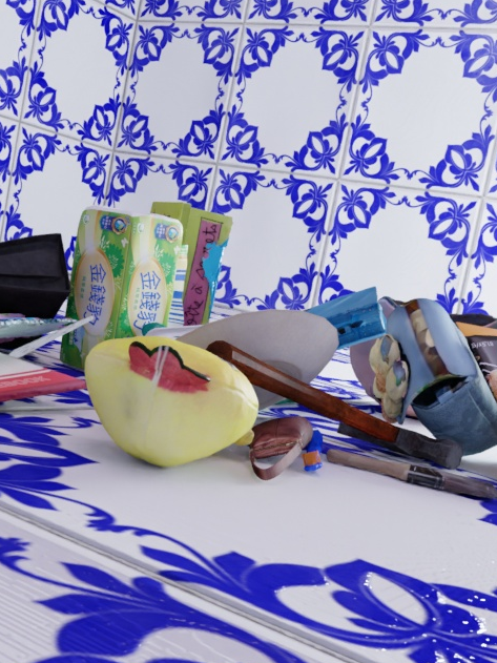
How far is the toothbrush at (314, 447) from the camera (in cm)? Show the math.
Edges: (314, 429), (312, 471)
Real span parallel to the image plane ~ 3.8 cm
Span in pixels = sqrt((314 - 312)**2 + (471 - 429)**2) = 42 px
Focal length ~ 960 px
Depth = focal length * real span / span in pixels = 960 * 3.8 / 42 = 86.9 cm
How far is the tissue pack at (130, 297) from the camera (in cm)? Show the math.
Edges: (83, 212), (82, 368)
Real span parallel to the image plane ~ 18.5 cm
Span in pixels = sqrt((83 - 82)**2 + (368 - 212)**2) = 156 px
Depth = focal length * real span / span in pixels = 960 * 18.5 / 156 = 113.8 cm
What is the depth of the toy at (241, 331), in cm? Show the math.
Edges: (157, 335), (297, 312)
Real span parallel to the image plane ~ 15.8 cm
Span in pixels = sqrt((297 - 157)**2 + (335 - 312)**2) = 142 px
Depth = focal length * real span / span in pixels = 960 * 15.8 / 142 = 106.8 cm
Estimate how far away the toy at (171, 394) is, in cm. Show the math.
Edges: (90, 399), (258, 399)
Real span parallel to the image plane ~ 13.0 cm
Span in pixels = 258 - 90 = 168 px
Depth = focal length * real span / span in pixels = 960 * 13.0 / 168 = 74.3 cm
